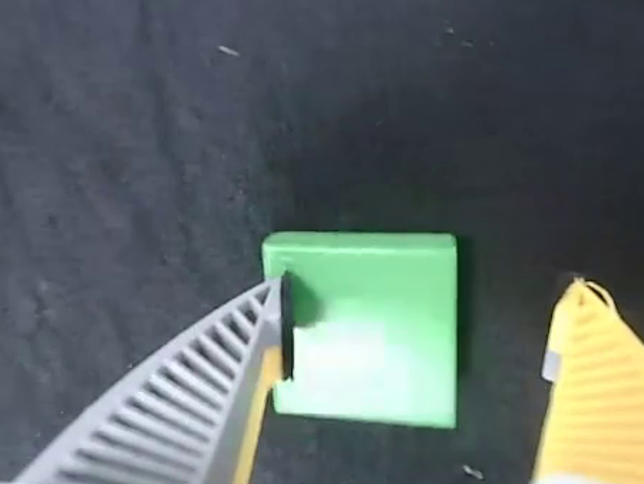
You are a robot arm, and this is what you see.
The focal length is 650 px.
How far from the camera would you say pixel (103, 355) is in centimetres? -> 12.7
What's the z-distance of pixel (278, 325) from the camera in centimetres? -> 10.9
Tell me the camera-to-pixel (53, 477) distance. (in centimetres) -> 8.1
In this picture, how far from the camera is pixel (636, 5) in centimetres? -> 10.1
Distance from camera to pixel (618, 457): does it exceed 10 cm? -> nope
